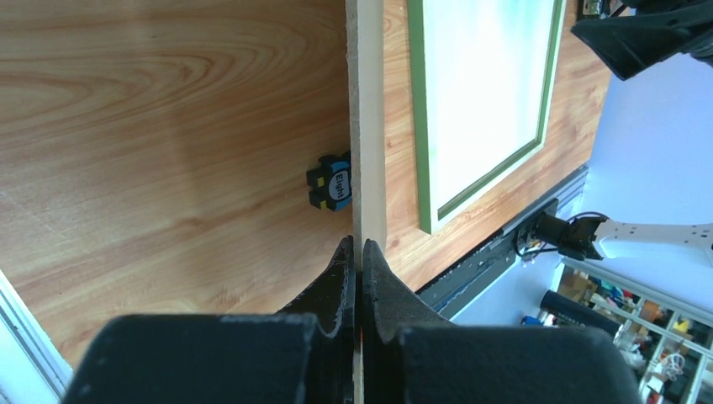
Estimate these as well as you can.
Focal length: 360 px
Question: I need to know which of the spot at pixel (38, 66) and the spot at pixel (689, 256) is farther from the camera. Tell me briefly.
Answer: The spot at pixel (689, 256) sits farther back.

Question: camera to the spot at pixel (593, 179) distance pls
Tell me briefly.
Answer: About 39.6 inches from the camera.

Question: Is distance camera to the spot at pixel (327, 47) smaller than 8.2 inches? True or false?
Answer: false

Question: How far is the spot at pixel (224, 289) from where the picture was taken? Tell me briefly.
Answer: 13.1 inches.

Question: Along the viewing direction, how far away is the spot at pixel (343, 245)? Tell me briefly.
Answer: Roughly 5.3 inches from the viewpoint.

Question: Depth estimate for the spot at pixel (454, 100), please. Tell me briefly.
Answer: Around 18.3 inches.

